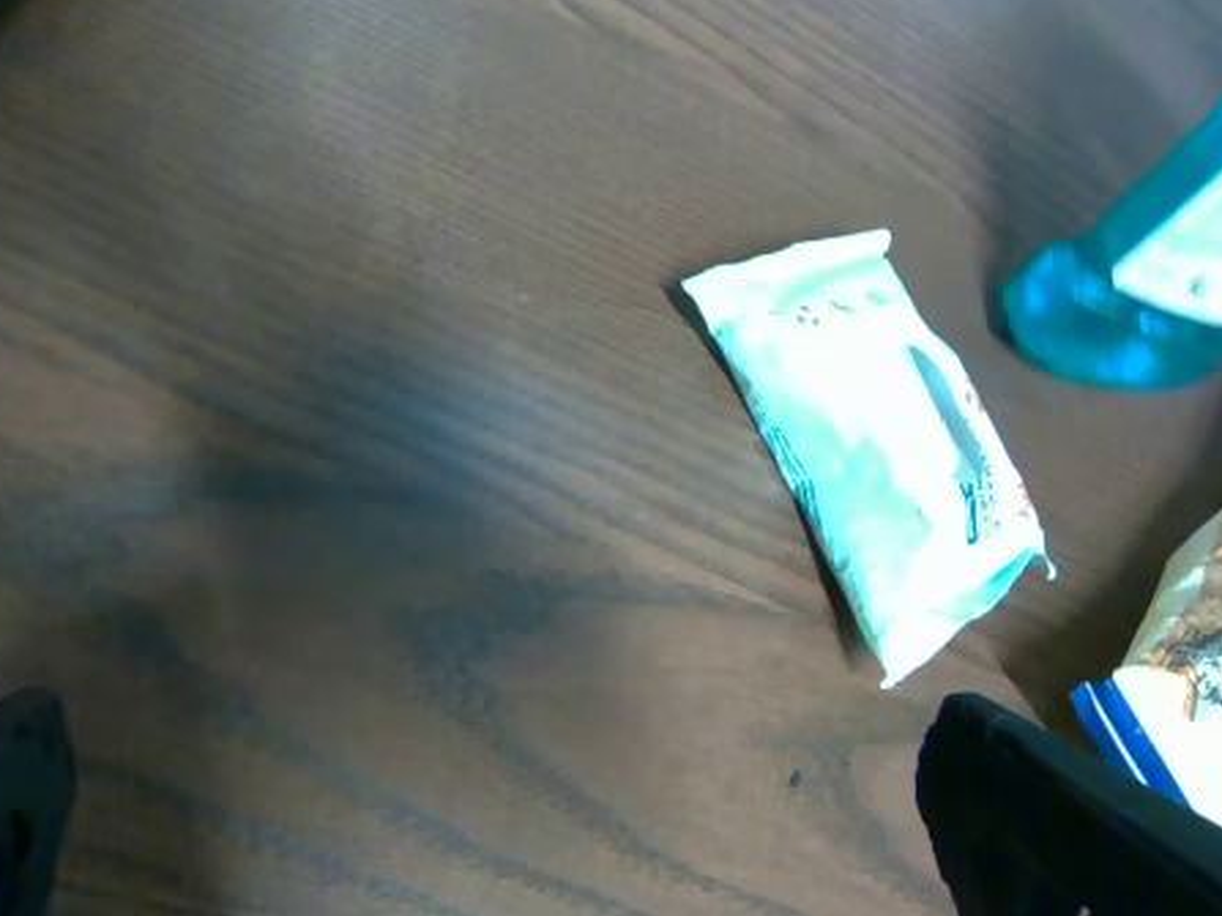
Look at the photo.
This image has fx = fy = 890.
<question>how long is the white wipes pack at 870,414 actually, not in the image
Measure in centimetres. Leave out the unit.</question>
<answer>11.5</answer>
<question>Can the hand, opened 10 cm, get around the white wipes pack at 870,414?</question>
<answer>Yes</answer>
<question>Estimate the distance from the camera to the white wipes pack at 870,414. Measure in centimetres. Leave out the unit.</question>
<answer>23.8</answer>
